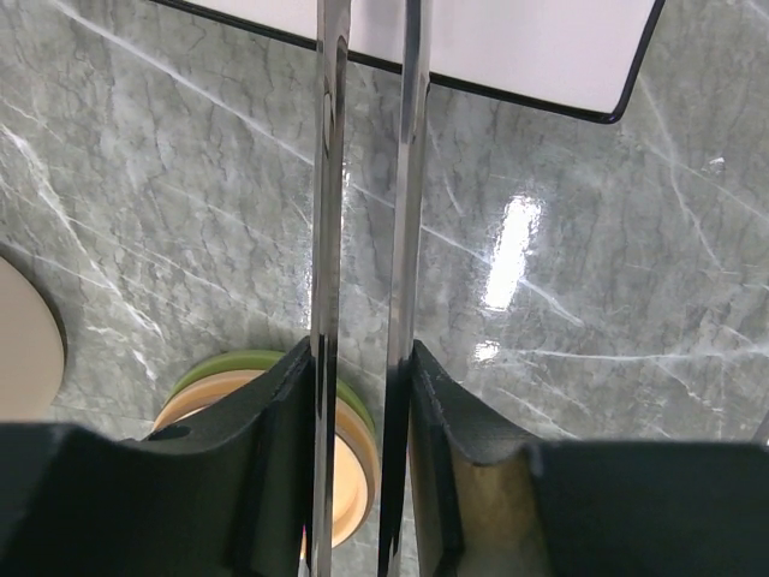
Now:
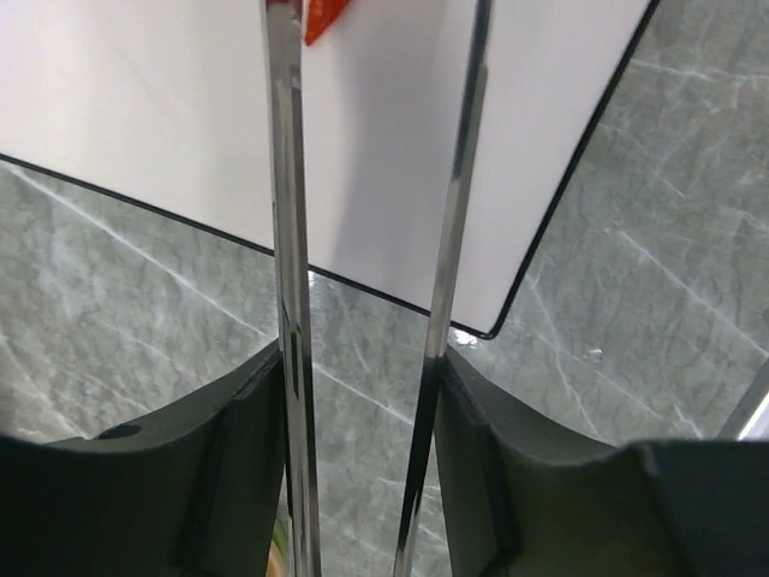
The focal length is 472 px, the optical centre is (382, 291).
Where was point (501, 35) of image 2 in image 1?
out of view
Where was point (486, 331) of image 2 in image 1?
[608, 110]
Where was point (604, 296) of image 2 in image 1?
[727, 88]
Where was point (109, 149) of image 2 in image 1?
out of view
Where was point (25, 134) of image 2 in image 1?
out of view
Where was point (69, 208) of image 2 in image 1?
[128, 51]
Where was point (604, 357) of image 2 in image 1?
[727, 167]
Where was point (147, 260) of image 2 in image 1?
[214, 104]
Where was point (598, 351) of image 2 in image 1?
[720, 160]
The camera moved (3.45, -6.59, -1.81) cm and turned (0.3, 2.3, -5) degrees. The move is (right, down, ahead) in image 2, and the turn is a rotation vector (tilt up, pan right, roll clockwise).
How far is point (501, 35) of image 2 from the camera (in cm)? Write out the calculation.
Same point in image 1: out of view, so can't triangulate
Depth by eye ≈ 15.0 cm
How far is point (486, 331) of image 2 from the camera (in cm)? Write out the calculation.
Same point in image 1: (608, 110)
Lens distortion: small
Corrected for the turn = (608, 110) rotated by (-0.3, -2.3, 5) degrees = (599, 135)
Shift in y = 135 - 331 = -196 px
Pixels from centre = 135 - 291 = -156 px
Depth = (focal length × move down - pixels from centre × move ahead) / shift = (472 × (-6.59) - (-156) × (-1.81)) / (-196) = (-3110.48 - 282.36) / (-196) = -3392.84 / (-196) = 17.3 cm
